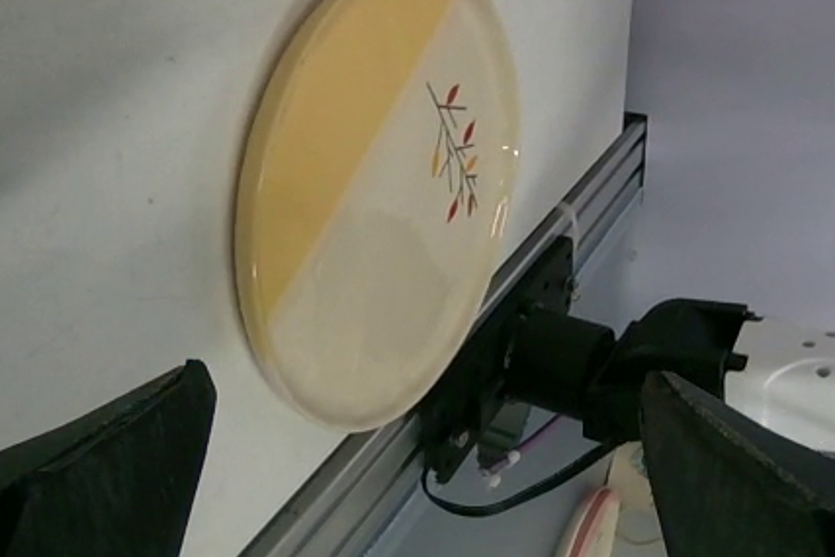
> How far apart are the fingertips and the plate at (382,155)? Round it.
7 inches from the fingertips.
